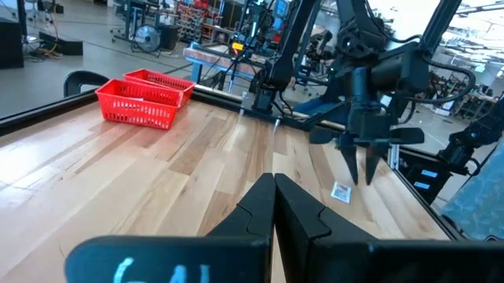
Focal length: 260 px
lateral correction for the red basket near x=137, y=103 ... Left
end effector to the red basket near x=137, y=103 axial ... 0.380 m
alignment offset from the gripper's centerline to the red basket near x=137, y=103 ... 0.231 m left, 0.035 m down
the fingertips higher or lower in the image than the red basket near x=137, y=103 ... Lower
